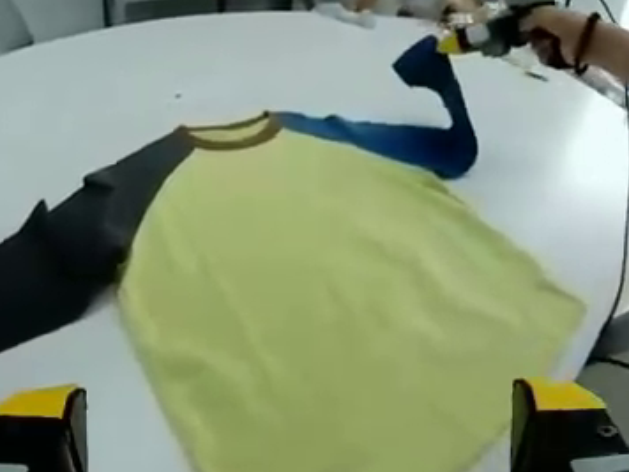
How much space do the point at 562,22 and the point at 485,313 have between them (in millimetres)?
301

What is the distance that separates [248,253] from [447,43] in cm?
34.6

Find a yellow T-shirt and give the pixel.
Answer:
[324,310]

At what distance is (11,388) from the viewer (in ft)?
0.575

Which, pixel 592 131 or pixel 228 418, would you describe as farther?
pixel 592 131

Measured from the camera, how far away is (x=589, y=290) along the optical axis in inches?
13.11

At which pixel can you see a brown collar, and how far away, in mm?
(232, 133), 434 mm

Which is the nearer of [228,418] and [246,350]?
[228,418]

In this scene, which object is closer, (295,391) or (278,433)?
(278,433)

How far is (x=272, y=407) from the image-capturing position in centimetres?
21.4

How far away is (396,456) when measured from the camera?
199mm

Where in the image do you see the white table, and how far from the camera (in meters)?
[55, 98], 0.468 meters

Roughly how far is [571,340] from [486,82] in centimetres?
78.6

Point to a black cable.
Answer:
(626,239)

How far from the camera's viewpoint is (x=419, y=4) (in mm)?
1704

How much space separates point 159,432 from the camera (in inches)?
7.40

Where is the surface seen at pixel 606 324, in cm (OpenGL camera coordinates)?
(32.2, -10.0, -31.1)

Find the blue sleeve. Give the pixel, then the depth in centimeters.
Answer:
(451,145), 49.3 centimeters

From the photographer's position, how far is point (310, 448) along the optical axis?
198 millimetres

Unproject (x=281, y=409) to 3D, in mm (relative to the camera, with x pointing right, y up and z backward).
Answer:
(-19, -107, -214)

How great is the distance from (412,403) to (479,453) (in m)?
0.062

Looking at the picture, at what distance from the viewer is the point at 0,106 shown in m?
0.438
